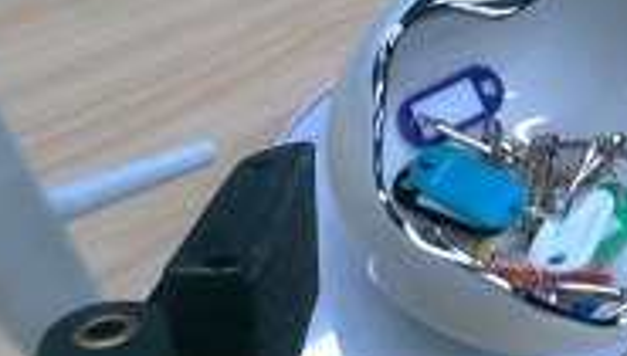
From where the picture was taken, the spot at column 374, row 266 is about 22.6cm away.
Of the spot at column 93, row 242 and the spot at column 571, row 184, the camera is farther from the spot at column 93, row 242.
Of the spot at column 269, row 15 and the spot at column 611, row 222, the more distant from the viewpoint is the spot at column 269, row 15.
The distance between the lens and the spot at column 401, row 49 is 26.9cm.
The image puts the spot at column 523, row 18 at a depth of 27.1cm.
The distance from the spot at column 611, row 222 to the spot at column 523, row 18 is 8.3cm.
